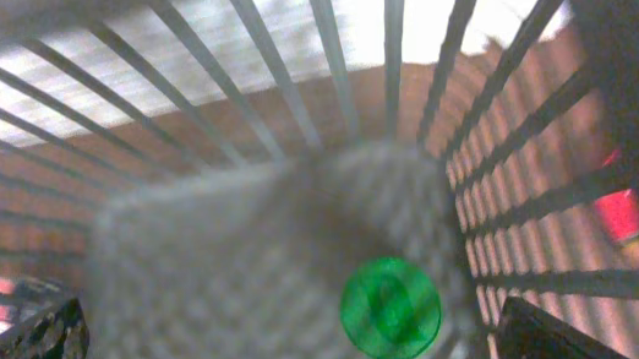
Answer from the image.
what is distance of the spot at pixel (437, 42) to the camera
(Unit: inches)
approx. 8.9 in
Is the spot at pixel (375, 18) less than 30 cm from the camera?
yes
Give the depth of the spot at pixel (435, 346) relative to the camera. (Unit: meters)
approx. 0.330 m
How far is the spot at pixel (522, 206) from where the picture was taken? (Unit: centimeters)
approx. 21.4 cm
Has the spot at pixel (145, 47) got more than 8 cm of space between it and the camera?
yes
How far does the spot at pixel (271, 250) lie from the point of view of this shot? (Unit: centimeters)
approx. 37.0 cm
